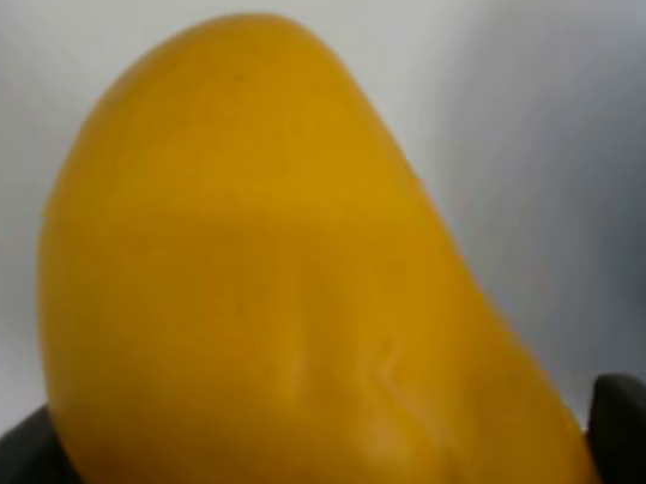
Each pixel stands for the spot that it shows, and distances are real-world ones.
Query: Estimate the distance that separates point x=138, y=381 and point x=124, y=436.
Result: 0.7cm.
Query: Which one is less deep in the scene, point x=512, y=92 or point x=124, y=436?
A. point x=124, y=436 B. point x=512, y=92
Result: A
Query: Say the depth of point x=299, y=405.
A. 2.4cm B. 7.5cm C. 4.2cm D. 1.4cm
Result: B
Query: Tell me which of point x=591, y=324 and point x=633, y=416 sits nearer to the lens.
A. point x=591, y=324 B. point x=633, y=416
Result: B
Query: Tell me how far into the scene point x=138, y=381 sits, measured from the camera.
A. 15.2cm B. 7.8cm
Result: B
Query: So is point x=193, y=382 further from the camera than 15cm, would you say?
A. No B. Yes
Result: A
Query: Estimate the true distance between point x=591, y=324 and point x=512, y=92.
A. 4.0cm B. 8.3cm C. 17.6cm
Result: B
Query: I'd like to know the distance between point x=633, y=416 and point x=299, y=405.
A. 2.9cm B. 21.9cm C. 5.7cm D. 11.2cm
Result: C
